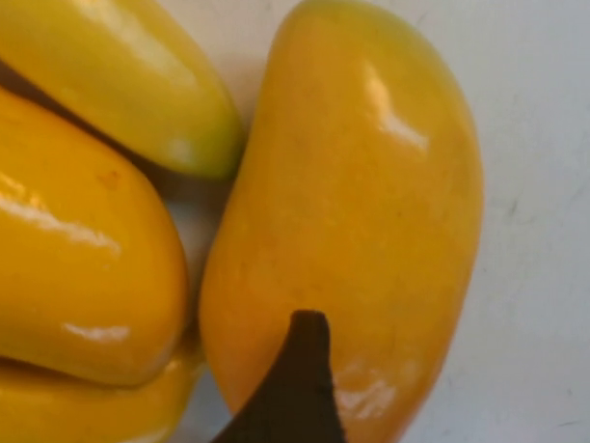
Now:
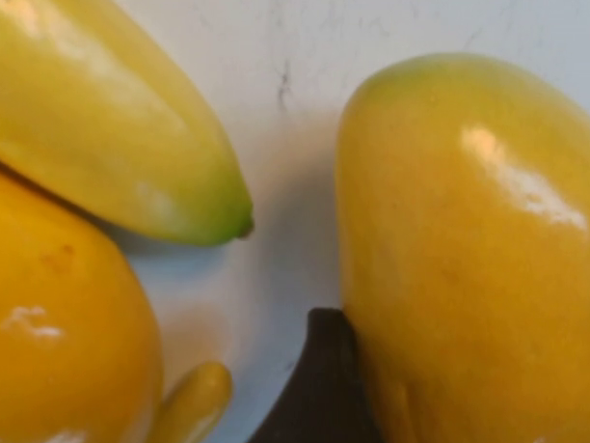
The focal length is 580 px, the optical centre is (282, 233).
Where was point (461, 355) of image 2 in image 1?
[399, 236]
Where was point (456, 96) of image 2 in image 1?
[396, 48]
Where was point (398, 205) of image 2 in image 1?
[355, 128]
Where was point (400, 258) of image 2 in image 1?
[357, 168]
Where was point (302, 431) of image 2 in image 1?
on the gripper
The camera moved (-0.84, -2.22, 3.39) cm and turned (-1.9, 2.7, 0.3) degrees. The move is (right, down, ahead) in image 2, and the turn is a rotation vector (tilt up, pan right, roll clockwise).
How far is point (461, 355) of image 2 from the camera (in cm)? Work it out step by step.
Match in image 1: (399, 236)
Lens distortion: small
Without the rotation = (399, 236) rotated by (1.9, -2.7, -0.3) degrees = (371, 216)
Parallax in y = 216 − 355 = -139 px
Pixels from centre = 216 − 233 = -17 px
Depth = (focal length × move down − pixels from centre × move ahead) / parallax = (580 × (-2.22) − (-17) × 3.39) / (-139) = (-1287.6 − (-57.63)) / (-139) = -1229.97 / (-139) = 8.8 cm
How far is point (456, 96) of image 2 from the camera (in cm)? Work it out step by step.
Match in image 1: (396, 48)
Lens distortion: small
Without the rotation = (396, 48) rotated by (1.9, -2.7, -0.3) degrees = (368, 28)
Parallax in x = 368 − 456 = -88 px
Pixels from centre = 368 − 282 = 86 px
Depth = (focal length × move right − pixels from centre × move ahead) / parallax = (580 × (-0.84) − 86 × 3.39) / (-88) = (-487.2 − 291.54) / (-88) = -778.74 / (-88) = 8.8 cm
